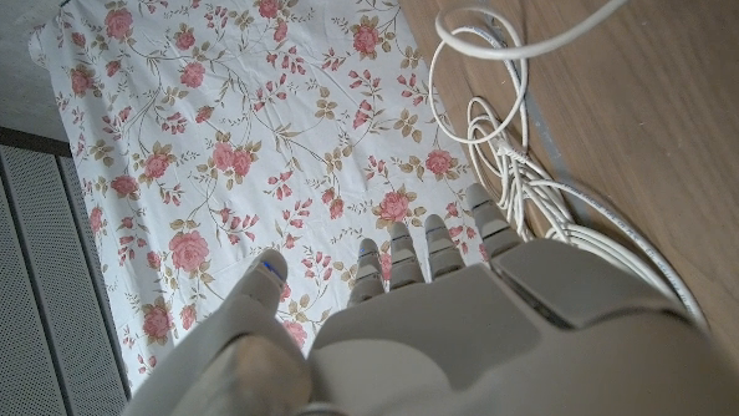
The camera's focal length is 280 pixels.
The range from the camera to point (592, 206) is 230 mm.
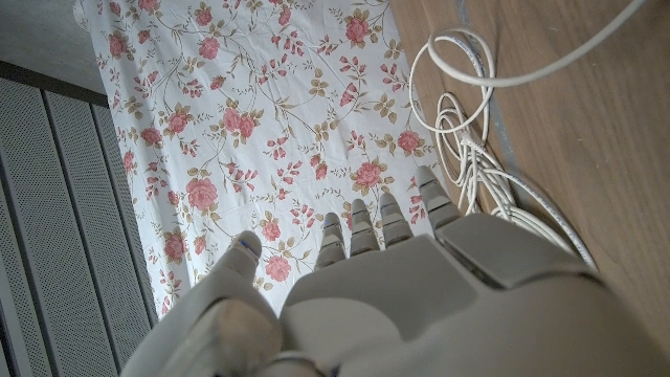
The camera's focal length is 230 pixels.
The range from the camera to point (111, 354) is 1061 mm.
